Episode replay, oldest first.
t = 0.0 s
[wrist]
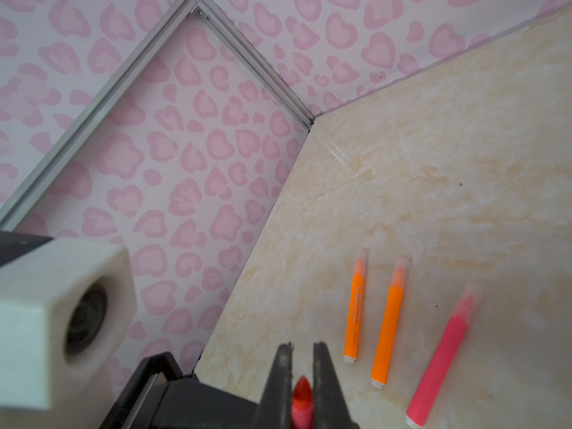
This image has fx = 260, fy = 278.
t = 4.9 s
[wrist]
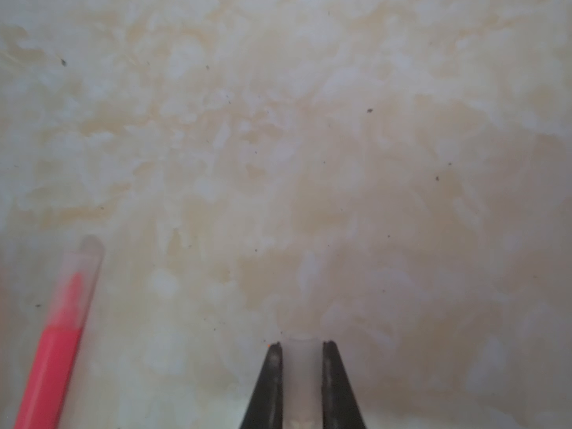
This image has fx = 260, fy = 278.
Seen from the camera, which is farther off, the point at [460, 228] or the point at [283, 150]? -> the point at [283, 150]
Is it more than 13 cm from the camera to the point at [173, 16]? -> yes
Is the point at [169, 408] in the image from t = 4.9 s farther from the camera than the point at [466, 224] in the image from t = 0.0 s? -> no
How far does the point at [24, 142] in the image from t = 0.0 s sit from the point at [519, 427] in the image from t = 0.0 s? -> 74.6 cm
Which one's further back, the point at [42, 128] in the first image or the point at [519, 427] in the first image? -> the point at [42, 128] in the first image
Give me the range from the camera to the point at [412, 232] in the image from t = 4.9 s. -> 12.1 cm
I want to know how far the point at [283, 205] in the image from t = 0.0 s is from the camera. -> 62.3 cm
